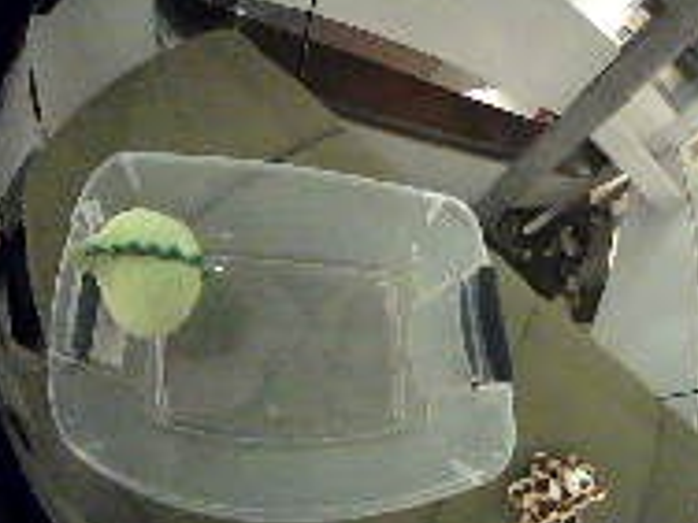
In terms of depth, which comes first from the camera: the surface at (662, 150) or the surface at (503, 402)? -> surface at (503, 402)
What's the distance from my viewpoint to the surface at (458, 165)? Answer in m. -> 4.36
Which is the closer of the two, the surface at (677, 64) or the surface at (428, 343)? -> surface at (428, 343)
